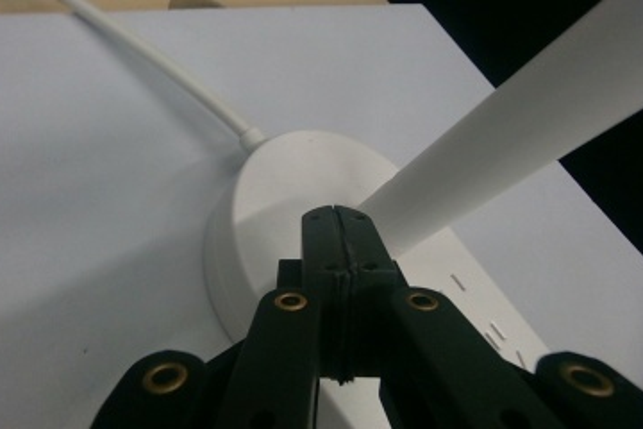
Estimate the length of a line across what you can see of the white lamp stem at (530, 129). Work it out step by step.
Physical span ≈ 2.1 cm
Edge pixels: (504, 84), (550, 161)
Span in the image = √((550 - 504)² + (161 - 84)²) = 90 px
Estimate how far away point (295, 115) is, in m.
0.205
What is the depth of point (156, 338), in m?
0.117
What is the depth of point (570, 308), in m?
0.246
